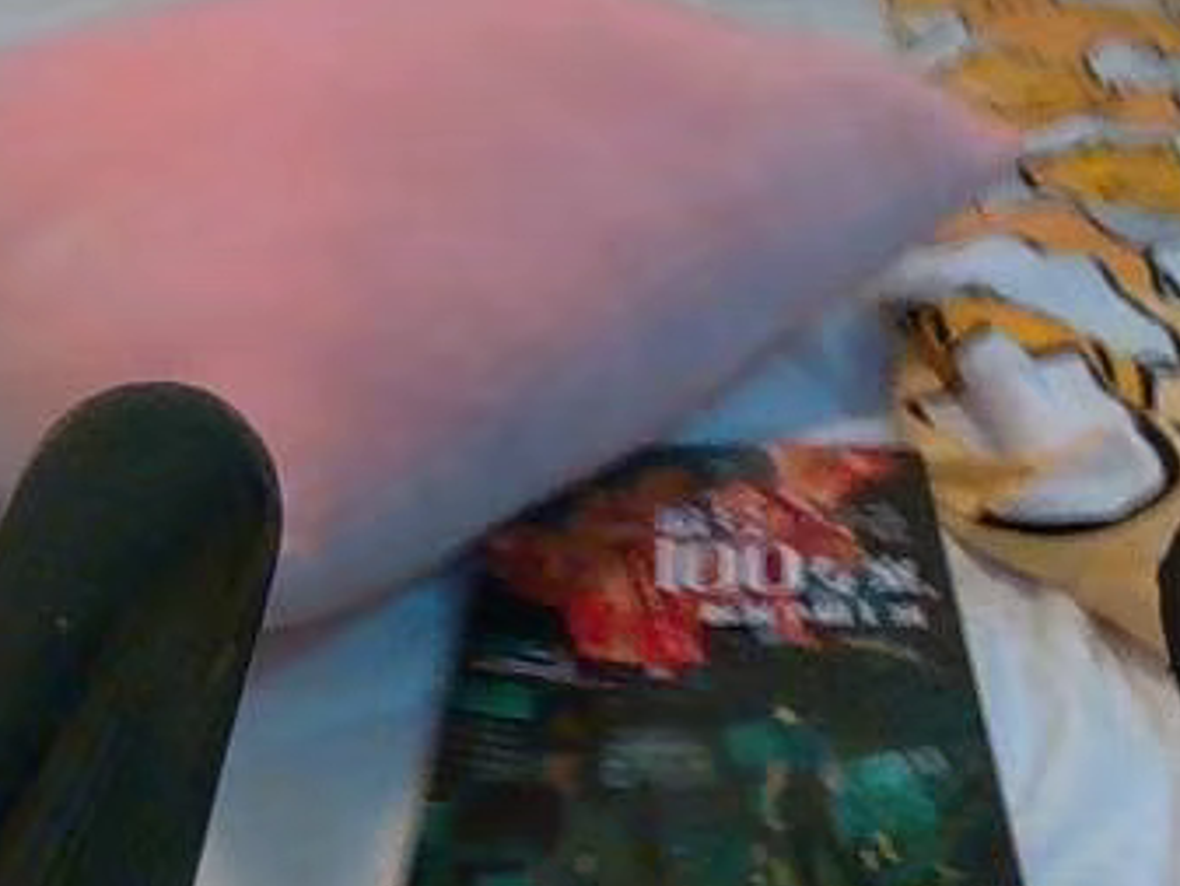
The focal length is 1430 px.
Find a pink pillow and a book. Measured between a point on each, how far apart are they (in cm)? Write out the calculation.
Pink pillow: pixel (463, 218), depth ≈ 36.7 cm
Book: pixel (712, 761), depth ≈ 35.2 cm
Difference in the image plane ≈ 15.0 cm
Depth difference = 36.7 - 35.2 = 1.5 cm
Distance = sqrt(difference in the image plane^2 + depth difference^2) = sqrt(15.0^2 + 1.5^2) = 15.1 cm
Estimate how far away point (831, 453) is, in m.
0.468
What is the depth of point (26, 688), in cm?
6.7
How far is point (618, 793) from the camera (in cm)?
34.5
